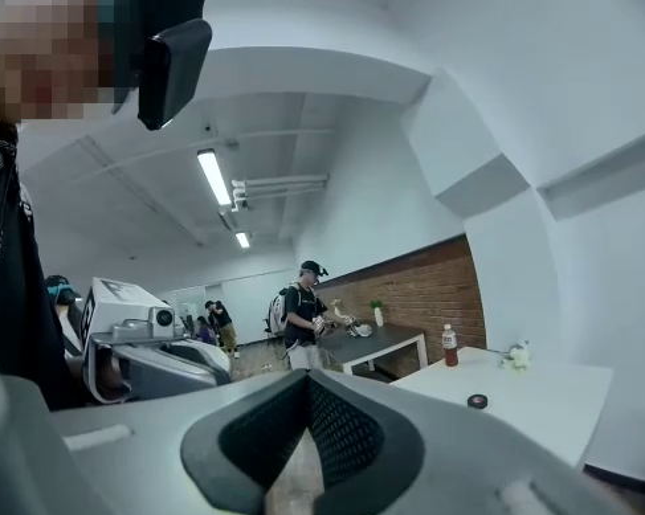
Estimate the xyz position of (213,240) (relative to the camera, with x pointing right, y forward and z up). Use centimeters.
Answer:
(-263.8, 454.2, 45.3)

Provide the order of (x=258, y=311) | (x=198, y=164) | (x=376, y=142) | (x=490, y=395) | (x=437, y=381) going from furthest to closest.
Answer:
(x=258, y=311) → (x=198, y=164) → (x=376, y=142) → (x=437, y=381) → (x=490, y=395)

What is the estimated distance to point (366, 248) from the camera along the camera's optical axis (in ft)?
5.950

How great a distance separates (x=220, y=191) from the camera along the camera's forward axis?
216.0 centimetres

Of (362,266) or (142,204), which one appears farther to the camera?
(142,204)

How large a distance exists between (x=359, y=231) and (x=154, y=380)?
1.867 m

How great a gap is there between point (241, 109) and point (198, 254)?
384.6cm

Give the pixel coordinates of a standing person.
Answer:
[306, 313]

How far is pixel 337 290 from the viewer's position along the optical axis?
9.680 feet

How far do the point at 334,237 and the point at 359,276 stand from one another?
1.830 ft

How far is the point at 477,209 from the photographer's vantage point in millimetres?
752

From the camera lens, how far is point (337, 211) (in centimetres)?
224.0

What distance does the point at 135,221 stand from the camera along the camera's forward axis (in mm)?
2831

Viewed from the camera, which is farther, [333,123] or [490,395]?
[333,123]

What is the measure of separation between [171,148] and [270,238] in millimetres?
3247

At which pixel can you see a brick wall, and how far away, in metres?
[420,287], 1.411 metres

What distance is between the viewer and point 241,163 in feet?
7.634

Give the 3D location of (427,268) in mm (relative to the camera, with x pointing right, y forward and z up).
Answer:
(732, 1321, -66)

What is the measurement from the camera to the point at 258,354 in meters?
3.895
